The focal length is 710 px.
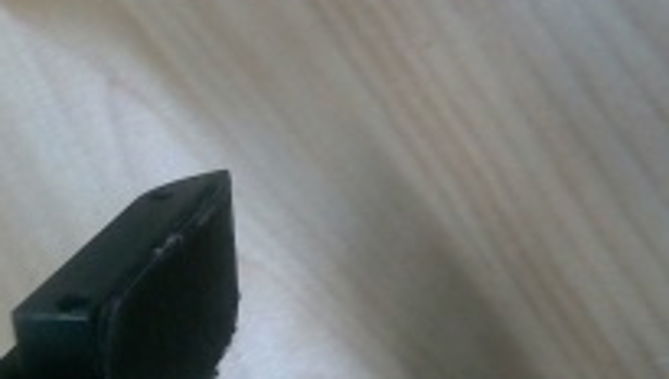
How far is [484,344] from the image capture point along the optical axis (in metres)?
0.141

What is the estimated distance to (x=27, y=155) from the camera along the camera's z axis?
0.535 ft

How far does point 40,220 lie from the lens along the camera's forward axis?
16.1 centimetres

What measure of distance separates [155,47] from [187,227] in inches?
3.39

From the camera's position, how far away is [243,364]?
0.489 ft

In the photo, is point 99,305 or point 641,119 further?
point 641,119

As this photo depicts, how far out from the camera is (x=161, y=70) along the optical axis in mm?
160

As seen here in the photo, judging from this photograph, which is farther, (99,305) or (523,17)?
(523,17)

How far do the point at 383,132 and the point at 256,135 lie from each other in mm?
27

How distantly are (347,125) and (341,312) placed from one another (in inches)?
1.53

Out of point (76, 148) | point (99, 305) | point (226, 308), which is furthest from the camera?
point (76, 148)

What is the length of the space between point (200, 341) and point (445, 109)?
0.079m

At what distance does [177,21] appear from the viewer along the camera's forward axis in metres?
0.161

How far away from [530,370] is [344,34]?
0.263 feet

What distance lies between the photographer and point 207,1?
0.160 metres

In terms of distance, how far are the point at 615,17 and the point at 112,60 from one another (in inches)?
4.30

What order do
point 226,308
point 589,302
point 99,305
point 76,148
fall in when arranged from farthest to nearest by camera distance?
point 76,148, point 589,302, point 226,308, point 99,305

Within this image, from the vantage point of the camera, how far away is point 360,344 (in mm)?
145

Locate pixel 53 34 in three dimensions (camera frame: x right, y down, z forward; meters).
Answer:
(-0.062, -0.034, 0.166)

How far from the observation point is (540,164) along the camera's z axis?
14.3 cm

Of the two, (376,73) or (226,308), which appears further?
(376,73)

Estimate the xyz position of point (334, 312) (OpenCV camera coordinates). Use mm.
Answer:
(0, 25, 147)

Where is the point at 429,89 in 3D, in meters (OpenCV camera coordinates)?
(0.020, -0.021, 0.149)
